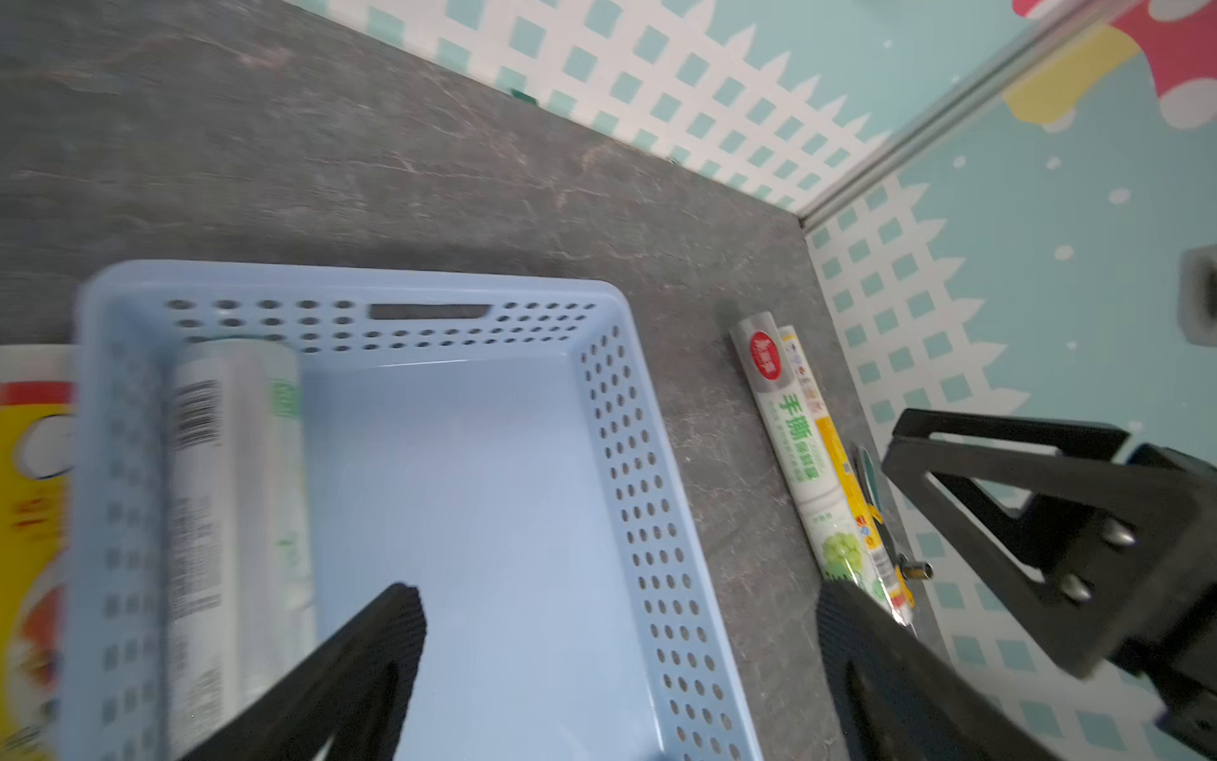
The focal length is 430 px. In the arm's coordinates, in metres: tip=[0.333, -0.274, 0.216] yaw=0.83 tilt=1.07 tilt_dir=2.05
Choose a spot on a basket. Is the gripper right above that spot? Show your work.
Basket: at (496, 489)
Going straight down, the gripper lands at: (430, 614)
Offset right in the image ≈ 0.029 m
Offset up in the image ≈ 0.069 m
Image right, in the arm's axes = (cos(yaw), sin(yaw)) = (cos(0.83), sin(0.83)) = (0.675, 0.738)
Image up, in the arm's axes = (-sin(yaw), cos(yaw)) = (-0.738, 0.675)
Move = offset right · image right + offset up · image up = 0.029 · (0.675, 0.738) + 0.069 · (-0.738, 0.675) = (-0.031, 0.068) m
Target = tip + move = (0.333, -0.274) + (-0.031, 0.068) = (0.302, -0.206) m
Distance to move = √((-0.031)² + 0.068²) = 0.075 m
Lined up (within 0.02 m)? 0.075 ≥ 0.02, so no
